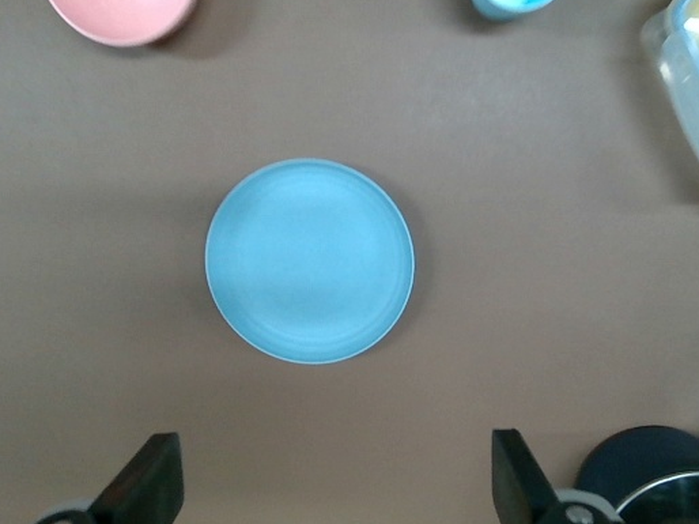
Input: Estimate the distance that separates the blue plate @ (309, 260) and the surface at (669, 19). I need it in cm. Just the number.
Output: 37
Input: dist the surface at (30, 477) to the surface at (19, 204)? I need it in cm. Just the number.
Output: 31
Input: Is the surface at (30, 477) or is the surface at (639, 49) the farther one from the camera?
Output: surface at (30, 477)
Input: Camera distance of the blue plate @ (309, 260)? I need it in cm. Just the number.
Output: 52
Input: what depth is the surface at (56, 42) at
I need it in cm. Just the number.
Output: 50
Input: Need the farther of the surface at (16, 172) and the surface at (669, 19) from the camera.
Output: surface at (16, 172)
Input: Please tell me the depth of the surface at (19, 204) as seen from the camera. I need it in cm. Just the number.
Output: 54
